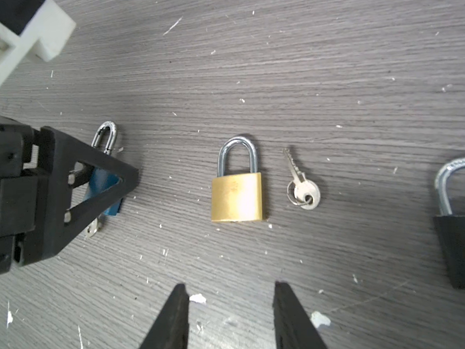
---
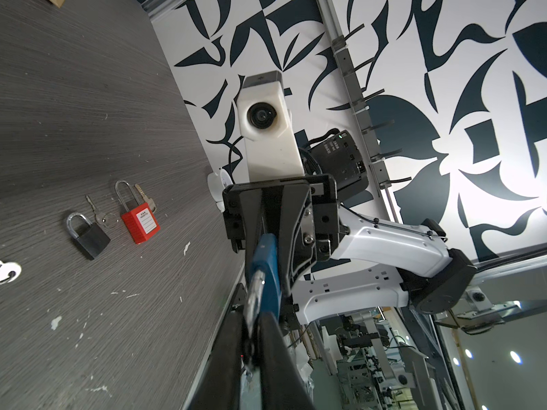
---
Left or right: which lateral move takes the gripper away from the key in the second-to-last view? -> left
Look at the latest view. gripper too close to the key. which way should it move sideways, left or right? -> right
